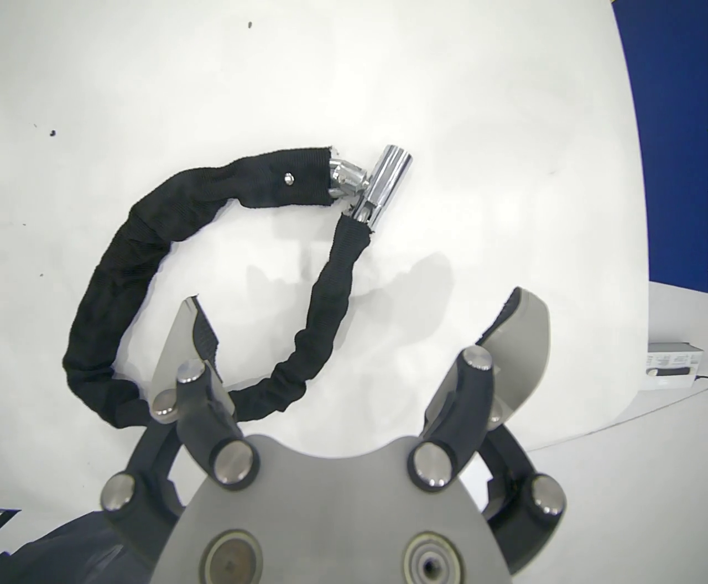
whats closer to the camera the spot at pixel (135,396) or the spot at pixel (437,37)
I'd say the spot at pixel (437,37).
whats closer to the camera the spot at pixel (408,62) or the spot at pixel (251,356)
I'd say the spot at pixel (408,62).
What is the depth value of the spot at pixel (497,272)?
Somewhere near 0.179 metres.
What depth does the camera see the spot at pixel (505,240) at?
Maybe 0.175 metres.
